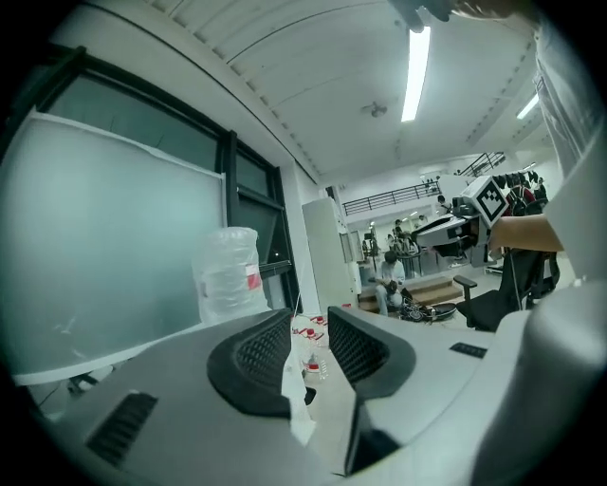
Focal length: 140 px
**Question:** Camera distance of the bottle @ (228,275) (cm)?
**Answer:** 46.6 cm

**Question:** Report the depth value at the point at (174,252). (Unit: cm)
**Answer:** 69.8 cm

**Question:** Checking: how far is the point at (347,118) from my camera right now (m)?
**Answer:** 1.505 m

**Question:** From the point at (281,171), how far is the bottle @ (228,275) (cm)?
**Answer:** 193.0 cm

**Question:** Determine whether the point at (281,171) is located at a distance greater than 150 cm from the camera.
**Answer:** yes

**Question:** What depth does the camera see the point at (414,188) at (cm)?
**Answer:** 554.5 cm

